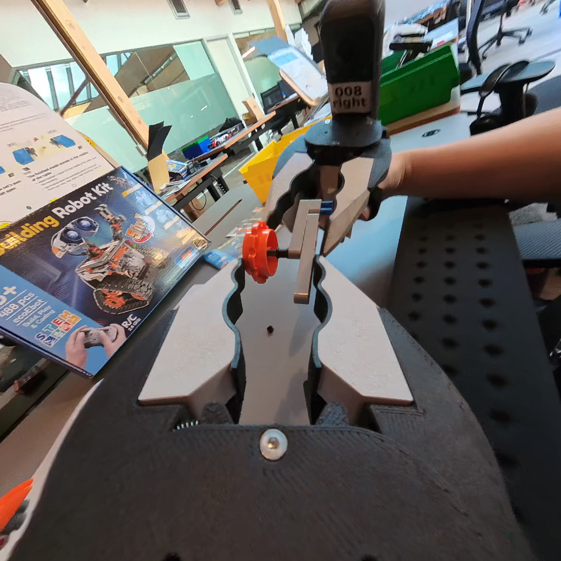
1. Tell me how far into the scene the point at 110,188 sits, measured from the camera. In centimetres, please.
42.9 cm
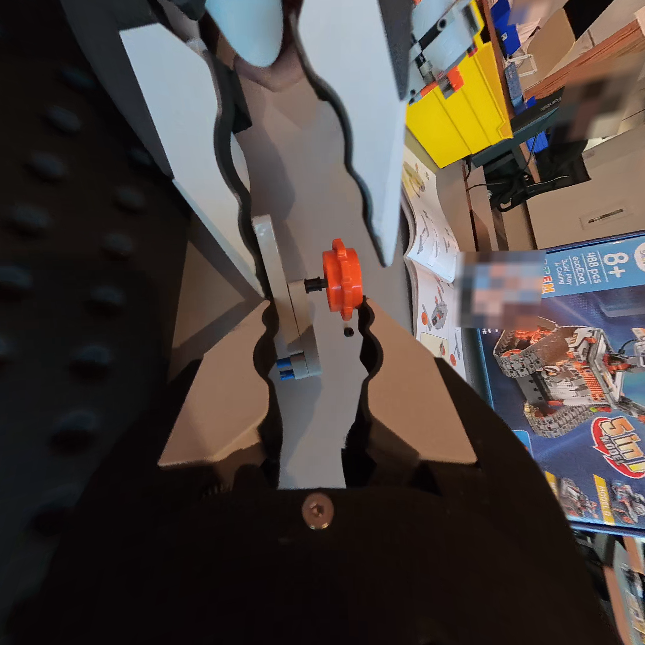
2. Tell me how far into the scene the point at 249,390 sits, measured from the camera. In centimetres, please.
8.0 cm
